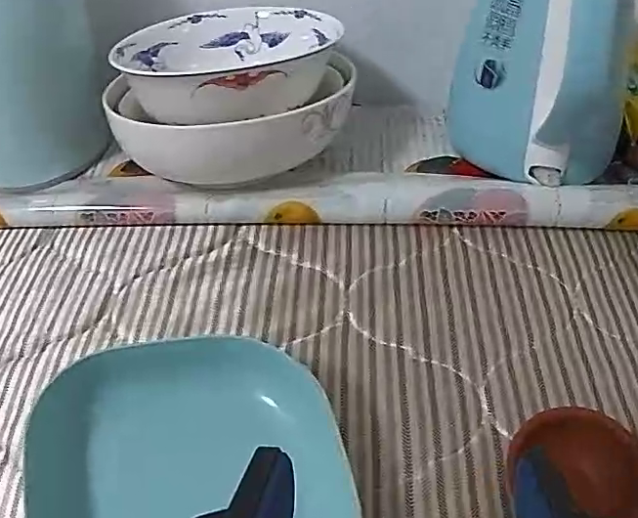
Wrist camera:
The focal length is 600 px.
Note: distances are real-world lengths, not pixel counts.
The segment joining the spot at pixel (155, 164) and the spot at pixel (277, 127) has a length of 0.09 m.
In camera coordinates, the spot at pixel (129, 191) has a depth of 0.44 m.
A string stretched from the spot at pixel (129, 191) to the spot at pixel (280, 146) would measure 0.12 m.
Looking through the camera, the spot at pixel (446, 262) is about 0.39 m away.
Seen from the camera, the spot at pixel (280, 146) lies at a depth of 0.40 m.
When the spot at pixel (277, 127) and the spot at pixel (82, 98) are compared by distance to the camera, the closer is the spot at pixel (277, 127).
